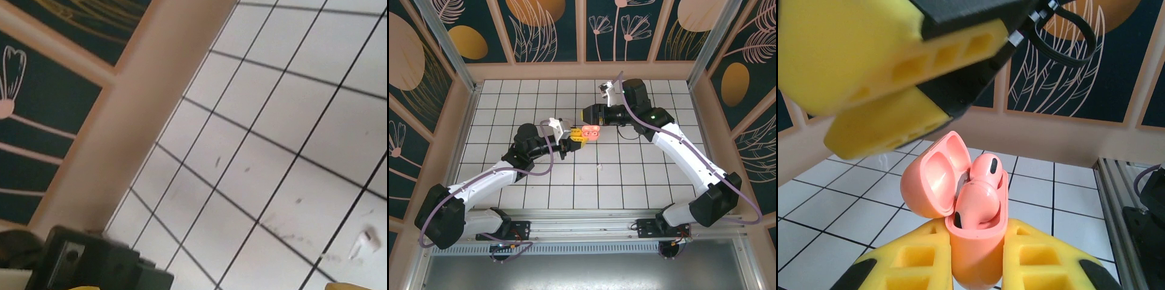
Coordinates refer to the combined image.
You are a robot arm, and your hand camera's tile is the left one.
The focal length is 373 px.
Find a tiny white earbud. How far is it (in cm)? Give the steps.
Position in the image: (364, 240)
Edge pixels: (350, 259), (377, 233)
Span in the image = √((377 - 350)² + (259 - 233)²) = 37 px
True span ≈ 3.8 cm
Distance from the camera = focal length × true span / span in the image = 373 × 3.8 / 37 = 38.3 cm
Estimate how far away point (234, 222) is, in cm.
50.6
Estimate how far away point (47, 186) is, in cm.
70.8
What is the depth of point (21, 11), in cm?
58.8
